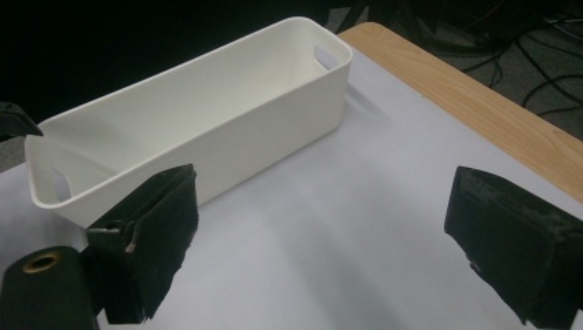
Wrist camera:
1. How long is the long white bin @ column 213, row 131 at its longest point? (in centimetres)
26.1 cm
